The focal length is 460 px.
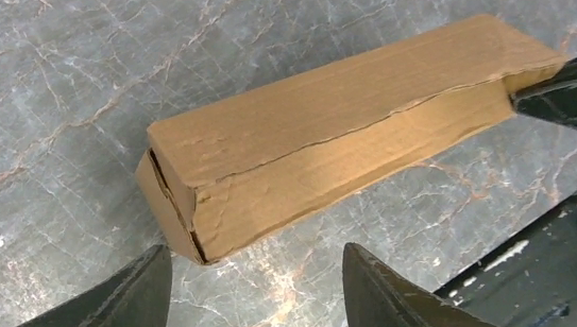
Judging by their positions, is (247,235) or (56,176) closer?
(247,235)

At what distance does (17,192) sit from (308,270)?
17.4 cm

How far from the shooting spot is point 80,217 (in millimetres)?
245

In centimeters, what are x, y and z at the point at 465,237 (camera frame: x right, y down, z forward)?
(12.7, 5.4, 33.5)

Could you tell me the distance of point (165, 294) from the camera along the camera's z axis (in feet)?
0.429

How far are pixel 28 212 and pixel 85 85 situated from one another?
0.252 ft

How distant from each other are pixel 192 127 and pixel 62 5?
0.478 ft

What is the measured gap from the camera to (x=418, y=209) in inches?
12.73

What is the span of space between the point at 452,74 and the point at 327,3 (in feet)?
0.436

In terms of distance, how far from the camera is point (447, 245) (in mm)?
329

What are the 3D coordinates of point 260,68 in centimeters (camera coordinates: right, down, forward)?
(-1.8, -5.9, 29.4)

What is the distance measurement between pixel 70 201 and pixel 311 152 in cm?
13.9

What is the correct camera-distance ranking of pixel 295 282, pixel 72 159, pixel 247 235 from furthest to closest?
pixel 295 282 > pixel 72 159 > pixel 247 235

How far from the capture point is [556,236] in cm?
36.6

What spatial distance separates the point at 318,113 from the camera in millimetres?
189

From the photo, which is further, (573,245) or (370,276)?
(573,245)

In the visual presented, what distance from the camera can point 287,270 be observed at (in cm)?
28.4

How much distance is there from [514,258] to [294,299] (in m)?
0.178

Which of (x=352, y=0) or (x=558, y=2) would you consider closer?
(x=352, y=0)

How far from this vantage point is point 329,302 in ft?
0.957

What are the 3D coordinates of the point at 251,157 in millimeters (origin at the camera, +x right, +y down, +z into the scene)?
(-14, -2, 166)

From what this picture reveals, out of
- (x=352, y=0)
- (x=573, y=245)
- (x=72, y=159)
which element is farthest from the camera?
(x=573, y=245)

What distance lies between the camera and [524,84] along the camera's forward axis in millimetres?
233
